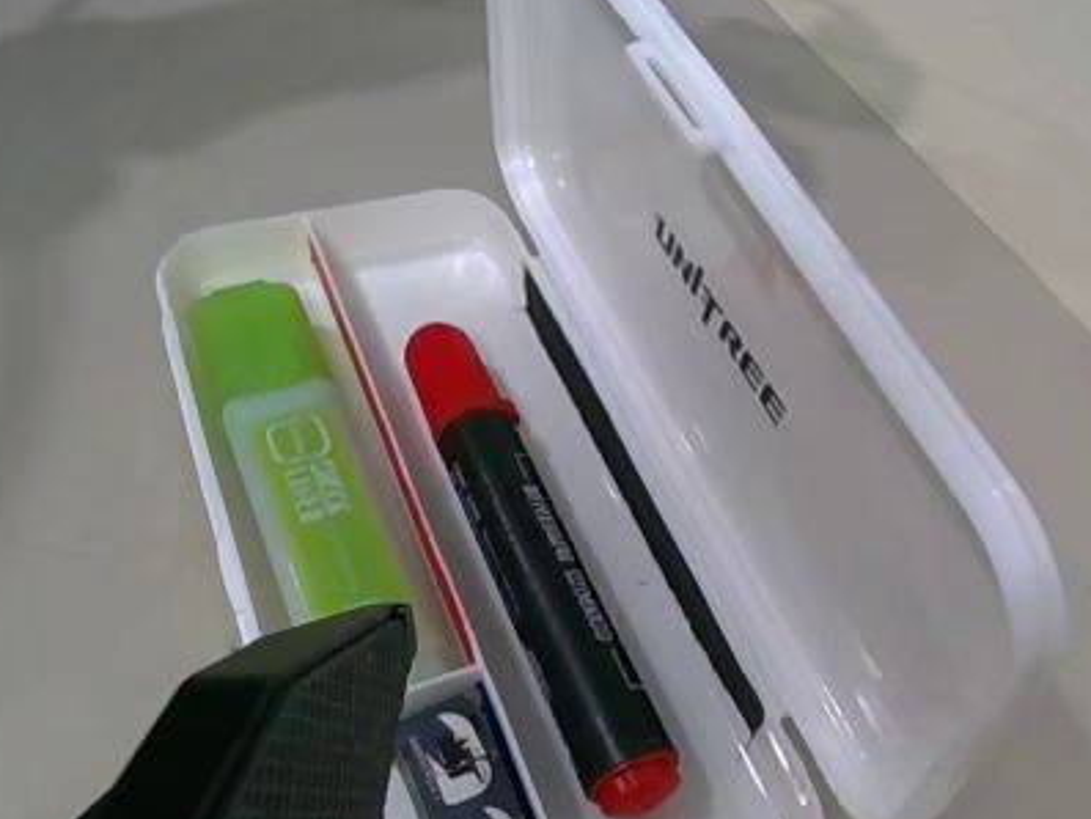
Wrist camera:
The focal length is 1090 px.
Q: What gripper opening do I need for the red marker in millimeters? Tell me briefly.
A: Roughly 17 mm.
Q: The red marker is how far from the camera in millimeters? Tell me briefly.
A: Close to 212 mm.
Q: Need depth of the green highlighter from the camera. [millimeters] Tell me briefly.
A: Roughly 222 mm.
